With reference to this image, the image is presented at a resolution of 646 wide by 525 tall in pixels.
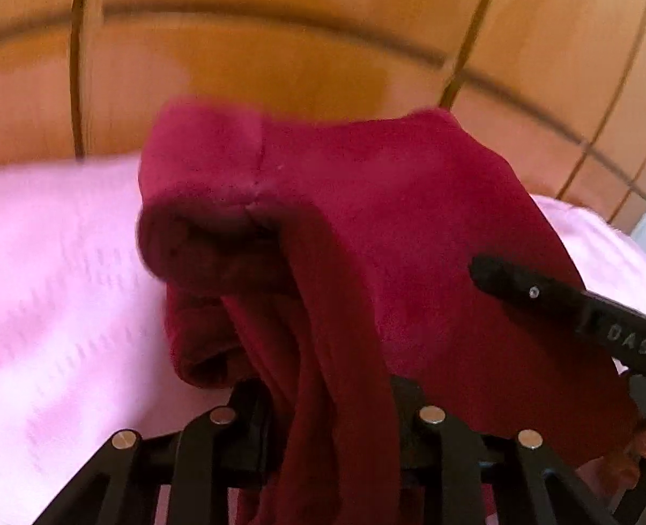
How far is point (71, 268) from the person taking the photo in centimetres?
15.8

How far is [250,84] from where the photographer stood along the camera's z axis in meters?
0.280

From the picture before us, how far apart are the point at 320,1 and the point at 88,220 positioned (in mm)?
266

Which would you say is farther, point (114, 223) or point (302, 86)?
point (302, 86)

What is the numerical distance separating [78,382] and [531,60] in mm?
539

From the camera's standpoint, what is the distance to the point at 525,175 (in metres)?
0.464

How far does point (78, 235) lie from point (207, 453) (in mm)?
188

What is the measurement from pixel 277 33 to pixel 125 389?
0.985 ft

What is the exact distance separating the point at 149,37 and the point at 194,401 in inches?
11.60

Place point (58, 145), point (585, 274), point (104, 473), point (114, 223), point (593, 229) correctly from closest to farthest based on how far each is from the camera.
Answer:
point (104, 473), point (114, 223), point (58, 145), point (585, 274), point (593, 229)

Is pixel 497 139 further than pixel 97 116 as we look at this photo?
Yes

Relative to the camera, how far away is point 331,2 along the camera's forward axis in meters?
0.233

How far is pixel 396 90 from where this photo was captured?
319 mm

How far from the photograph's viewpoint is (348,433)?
68 millimetres

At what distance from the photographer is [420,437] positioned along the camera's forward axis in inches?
2.88

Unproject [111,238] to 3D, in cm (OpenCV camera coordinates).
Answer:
(-13.7, -1.6, 18.3)

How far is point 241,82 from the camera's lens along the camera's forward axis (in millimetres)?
277

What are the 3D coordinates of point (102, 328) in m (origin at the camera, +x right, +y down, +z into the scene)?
(-0.117, 0.034, 0.144)

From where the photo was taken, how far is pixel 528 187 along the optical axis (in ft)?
1.593

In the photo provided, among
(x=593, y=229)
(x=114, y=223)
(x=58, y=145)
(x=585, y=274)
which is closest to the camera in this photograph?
(x=114, y=223)

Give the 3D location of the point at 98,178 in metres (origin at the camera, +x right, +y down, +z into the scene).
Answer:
(-0.182, -0.069, 0.217)

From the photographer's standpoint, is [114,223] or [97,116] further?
[97,116]
